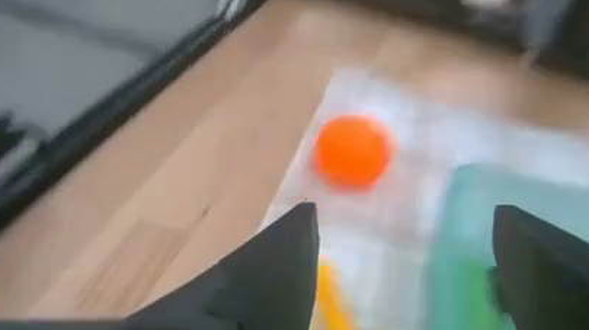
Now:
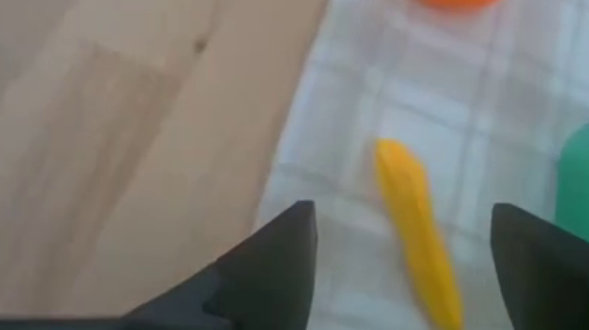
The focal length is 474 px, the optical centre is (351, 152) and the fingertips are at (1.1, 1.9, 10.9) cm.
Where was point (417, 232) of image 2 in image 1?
[330, 309]
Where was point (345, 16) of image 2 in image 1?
[288, 192]
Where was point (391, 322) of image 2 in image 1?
out of view
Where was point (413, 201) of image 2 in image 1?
[327, 290]
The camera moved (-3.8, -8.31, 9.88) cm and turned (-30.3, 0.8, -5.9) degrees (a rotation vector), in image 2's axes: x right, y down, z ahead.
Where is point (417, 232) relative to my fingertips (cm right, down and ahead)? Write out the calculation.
Same point in image 1: (330, 309)
Lens distortion: small
With the camera's turn undone = (330, 309) rotated by (30.3, -0.8, 5.9) degrees = (321, 49)
Parallax in y = 49 - 232 = -183 px
Pixels from centre = 49 - 152 = -103 px
Depth = (focal length * move down - pixels from centre * move ahead) / parallax = (474 * (-8.31) - (-103) * 9.88) / (-183) = (-3938.94 - (-1017.64)) / (-183) = -2921.3 / (-183) = 16.0 cm
Right of the camera = (x - centre x) * depth / focal length = (417 - 351) * 16.0 / 474 = 2.2 cm
Down from the camera = (y - centre y) * depth / focal length = (232 - 152) * 16.0 / 474 = 2.7 cm
From the fingertips = (right, down, depth) - fingertips = (2.2, 2.7, 16.0) - (1.1, 1.9, 10.9) = (1.1, 0.8, 5.1) cm
Is that point where the fingertips would close? no
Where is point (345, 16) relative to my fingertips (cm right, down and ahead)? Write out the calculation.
Same point in image 1: (288, 192)
Lens distortion: small
With the camera's turn undone = (288, 192) rotated by (30.3, -0.8, 5.9) degrees = (284, -82)
Parallax in y = -82 - 16 = -98 px
Pixels from centre = -82 - 152 = -234 px
Depth = (focal length * move down - pixels from centre * move ahead) / parallax = (474 * (-8.31) - (-234) * 9.88) / (-98) = (-3938.94 - (-2311.92)) / (-98) = -1627.02 / (-98) = 16.6 cm
Right of the camera = (x - centre x) * depth / focal length = (345 - 351) * 16.6 / 474 = -0.2 cm
Down from the camera = (y - centre y) * depth / focal length = (16 - 152) * 16.6 / 474 = -4.8 cm
From the fingertips = (right, down, depth) - fingertips = (-0.2, -4.8, 16.6) - (1.1, 1.9, 10.9) = (-1.3, -6.7, 5.7) cm
Is that point where the fingertips would close? no
